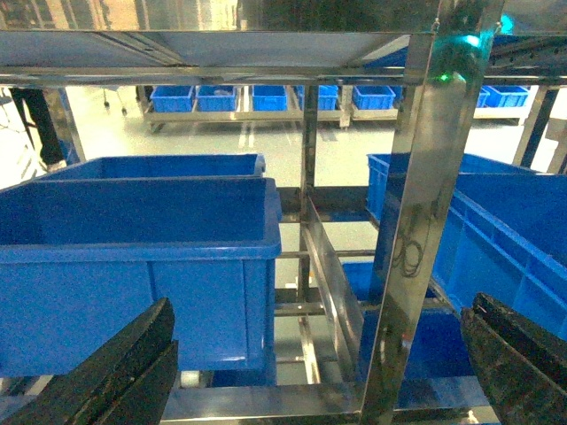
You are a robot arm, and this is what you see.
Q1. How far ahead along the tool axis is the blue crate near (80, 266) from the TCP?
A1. About 22.7 centimeters.

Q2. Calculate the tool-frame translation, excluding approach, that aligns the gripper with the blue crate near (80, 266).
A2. Shift 23.0 centimeters to the left and 16.1 centimeters down.

